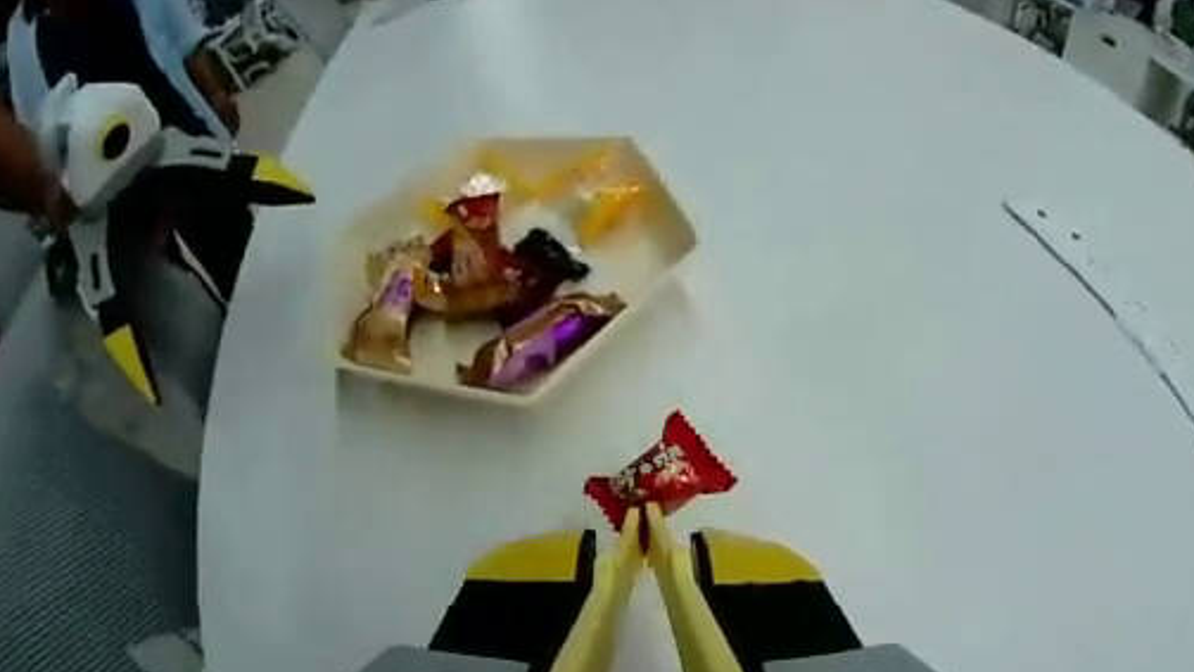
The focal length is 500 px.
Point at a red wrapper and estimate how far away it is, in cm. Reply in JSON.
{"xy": [675, 468], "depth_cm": 14.8}
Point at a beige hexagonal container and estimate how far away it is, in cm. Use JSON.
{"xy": [639, 255], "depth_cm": 27.8}
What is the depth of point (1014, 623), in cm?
13.5
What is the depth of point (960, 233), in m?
0.287
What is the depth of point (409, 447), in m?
0.216
